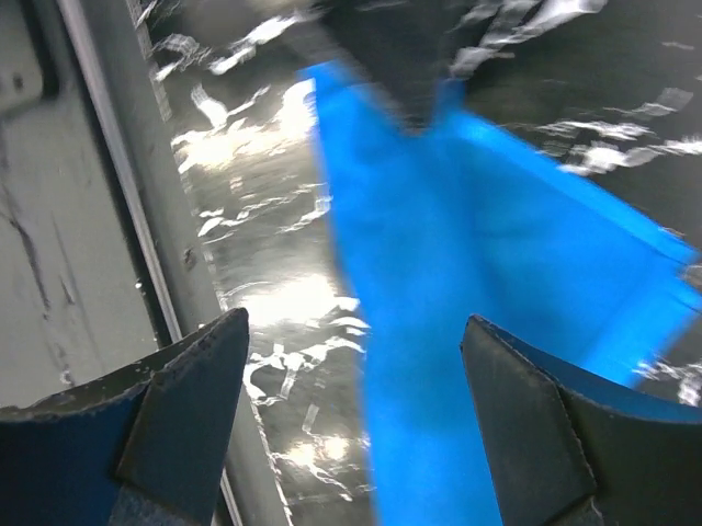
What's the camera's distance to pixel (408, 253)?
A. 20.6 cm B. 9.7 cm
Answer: A.
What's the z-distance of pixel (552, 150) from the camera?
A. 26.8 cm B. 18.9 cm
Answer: B.
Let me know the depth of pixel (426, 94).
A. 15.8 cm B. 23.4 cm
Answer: A.
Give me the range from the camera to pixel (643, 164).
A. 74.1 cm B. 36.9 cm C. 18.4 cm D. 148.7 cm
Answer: C.
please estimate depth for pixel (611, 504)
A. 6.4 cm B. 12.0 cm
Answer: A.
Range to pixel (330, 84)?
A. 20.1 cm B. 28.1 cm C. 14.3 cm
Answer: A.
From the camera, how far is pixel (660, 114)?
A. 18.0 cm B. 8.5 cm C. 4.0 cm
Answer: A.
